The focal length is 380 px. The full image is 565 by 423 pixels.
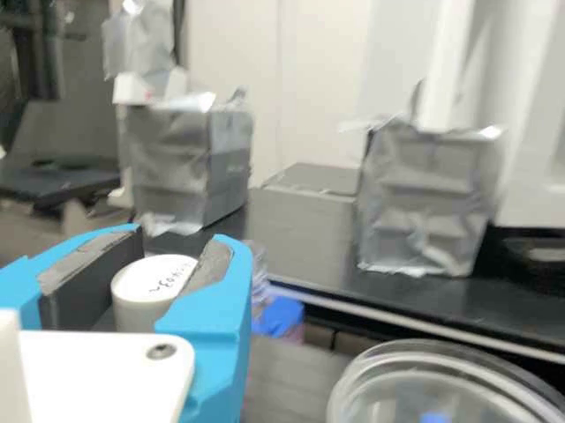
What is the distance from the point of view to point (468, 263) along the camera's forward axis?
30.9cm

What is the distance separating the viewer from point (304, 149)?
3.771 ft

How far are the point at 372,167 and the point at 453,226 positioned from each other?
0.079 metres

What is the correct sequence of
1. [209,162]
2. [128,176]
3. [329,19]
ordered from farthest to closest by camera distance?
[329,19], [128,176], [209,162]

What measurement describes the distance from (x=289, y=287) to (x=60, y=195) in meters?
0.272

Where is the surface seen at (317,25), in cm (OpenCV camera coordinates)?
(8.5, -50.6, 105.0)

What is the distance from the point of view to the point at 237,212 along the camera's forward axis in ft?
1.443

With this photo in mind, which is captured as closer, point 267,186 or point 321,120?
point 267,186

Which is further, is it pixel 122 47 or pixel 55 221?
pixel 55 221

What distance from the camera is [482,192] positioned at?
29.3 centimetres

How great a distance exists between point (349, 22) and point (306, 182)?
0.614 meters

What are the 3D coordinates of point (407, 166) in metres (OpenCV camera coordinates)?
(0.092, -0.034, 0.293)

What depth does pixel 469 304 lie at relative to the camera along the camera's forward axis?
0.892ft

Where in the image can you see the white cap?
[146,295]

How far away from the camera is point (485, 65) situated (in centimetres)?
33.5

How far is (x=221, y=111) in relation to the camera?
0.359m

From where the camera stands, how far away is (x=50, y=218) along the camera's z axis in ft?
1.351

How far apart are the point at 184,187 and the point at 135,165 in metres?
0.055
